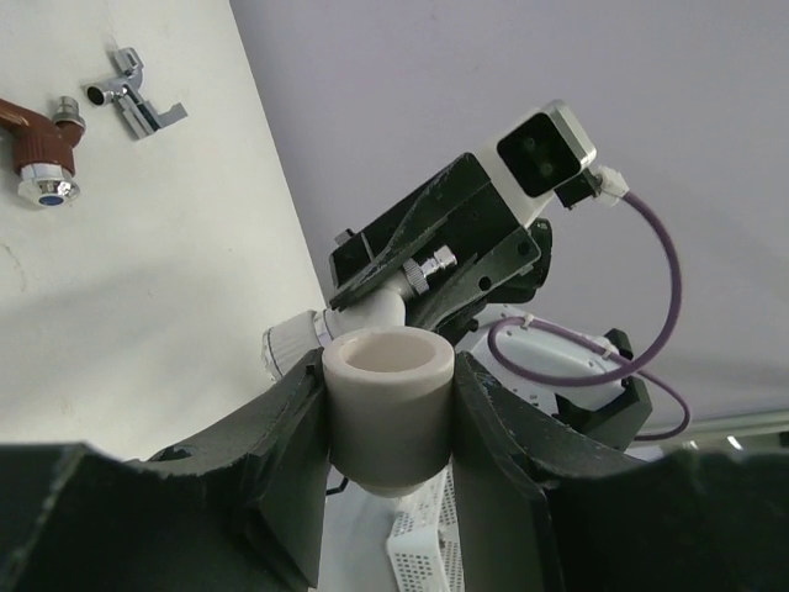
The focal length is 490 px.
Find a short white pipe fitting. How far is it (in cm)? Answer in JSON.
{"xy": [387, 375], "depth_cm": 11.5}
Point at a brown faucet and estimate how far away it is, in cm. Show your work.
Position in the image: (44, 141)
Opposite edges: (42, 114), (45, 204)
Size in the image = sqrt((45 - 42)^2 + (204 - 114)^2) = 90 px
Physical size ≈ 6.9 cm
Distance = focal length * physical size / size in the image = 490 * 6.9 / 90 = 37.6 cm
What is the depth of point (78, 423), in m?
0.365
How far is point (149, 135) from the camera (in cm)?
47.6
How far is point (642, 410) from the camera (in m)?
0.461
